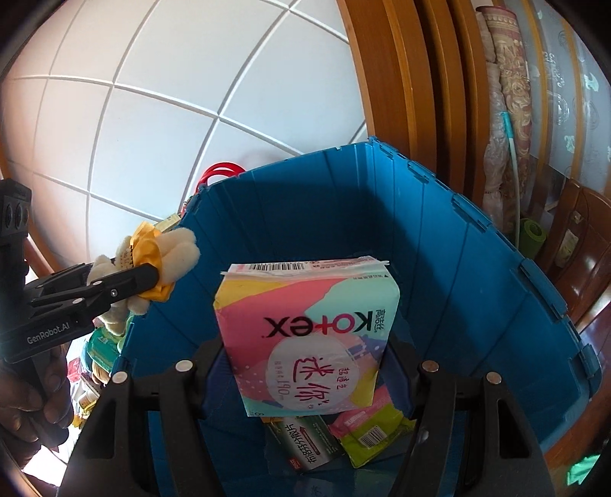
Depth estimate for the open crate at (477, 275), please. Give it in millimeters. around 202 mm
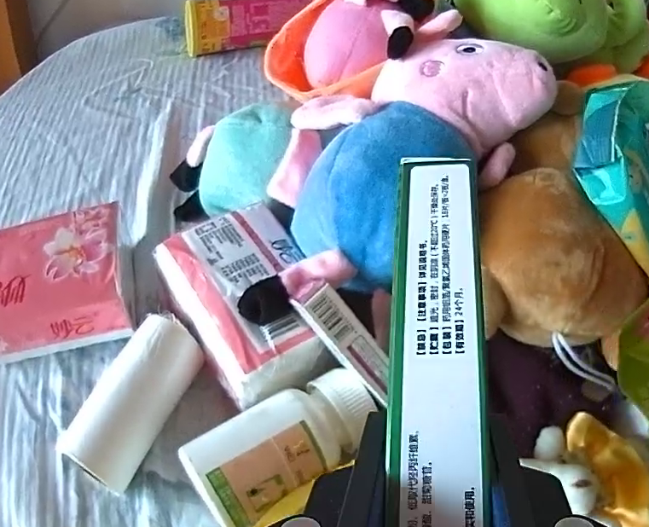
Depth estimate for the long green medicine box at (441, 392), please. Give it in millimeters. around 99 mm
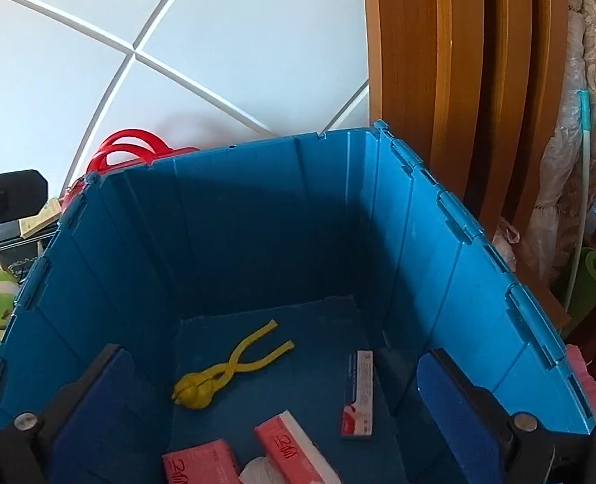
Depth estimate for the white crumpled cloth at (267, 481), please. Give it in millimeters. around 328 mm
